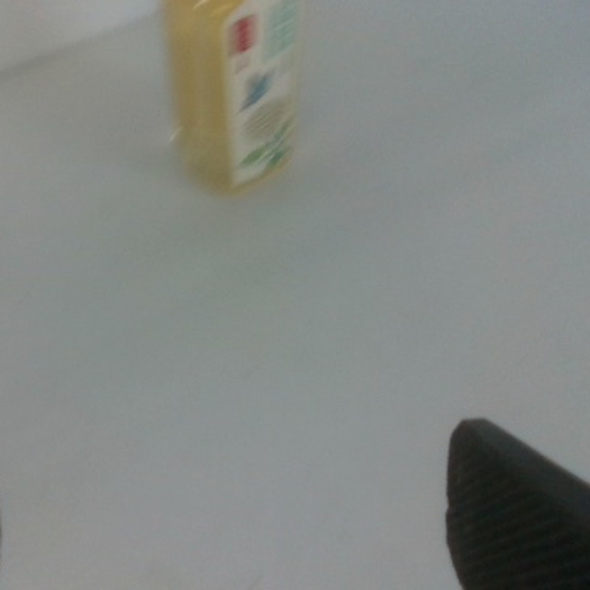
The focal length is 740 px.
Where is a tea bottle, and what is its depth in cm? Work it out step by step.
Position in the image: (238, 90)
Edge pixels: (172, 96), (295, 96)
Size in pixels = 295 − 172 = 123 px
True size ≈ 6.6 cm
Distance = focal length × true size / size in pixels = 740 × 6.6 / 123 = 39.7 cm
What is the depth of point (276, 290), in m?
0.404
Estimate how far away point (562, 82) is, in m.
0.476
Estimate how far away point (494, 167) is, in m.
0.440
